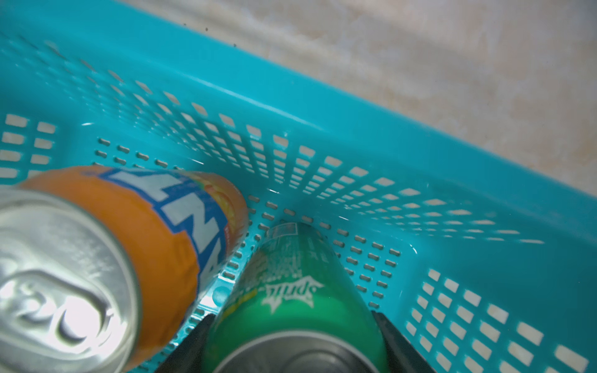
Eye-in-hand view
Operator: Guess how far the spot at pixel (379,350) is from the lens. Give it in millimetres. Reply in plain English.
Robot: That's 68 mm.
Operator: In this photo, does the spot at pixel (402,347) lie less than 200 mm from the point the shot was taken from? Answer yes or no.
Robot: yes
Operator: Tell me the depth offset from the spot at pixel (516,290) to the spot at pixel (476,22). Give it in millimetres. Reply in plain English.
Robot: Close to 49 mm.
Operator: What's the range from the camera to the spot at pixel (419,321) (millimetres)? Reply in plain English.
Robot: Depth: 163 mm.
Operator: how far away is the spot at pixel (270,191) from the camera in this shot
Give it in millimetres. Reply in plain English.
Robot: The depth is 166 mm.
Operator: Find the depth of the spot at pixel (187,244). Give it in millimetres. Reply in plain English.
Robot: The depth is 74 mm.
